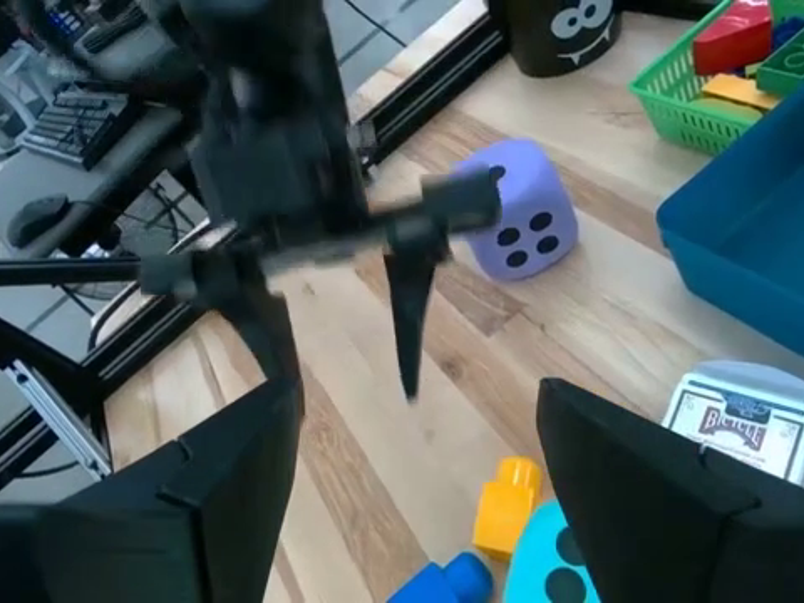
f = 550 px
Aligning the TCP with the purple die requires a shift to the right.
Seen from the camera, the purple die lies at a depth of 16 inches.
